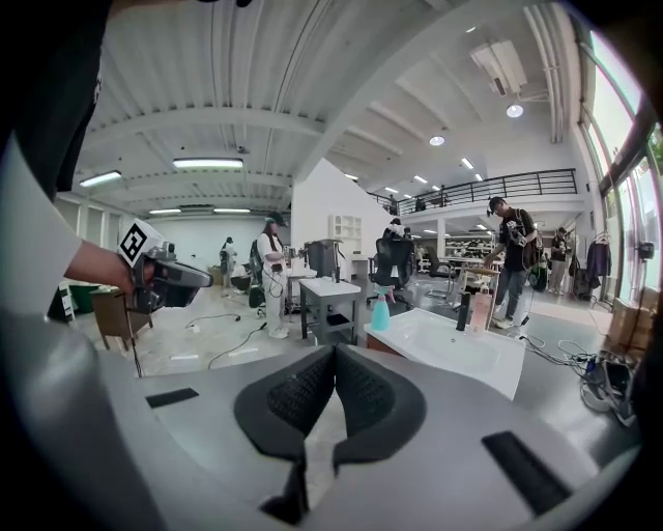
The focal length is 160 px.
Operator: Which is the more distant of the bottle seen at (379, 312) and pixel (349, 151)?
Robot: The more distant is pixel (349, 151).
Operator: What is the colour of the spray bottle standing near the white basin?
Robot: Turquoise or light teal
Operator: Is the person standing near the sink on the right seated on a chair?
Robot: No, that person is standing.
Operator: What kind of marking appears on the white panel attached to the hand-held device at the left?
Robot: The panel bears a black and white square marker pattern.
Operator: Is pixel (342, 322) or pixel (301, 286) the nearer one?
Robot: Going with pixel (342, 322).
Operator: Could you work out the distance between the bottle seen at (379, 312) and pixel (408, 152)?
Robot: Roughly 9.01 metres in a straight line.
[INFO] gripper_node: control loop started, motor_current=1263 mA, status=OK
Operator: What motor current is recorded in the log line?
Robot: The recorded motor current is 1263 mA.
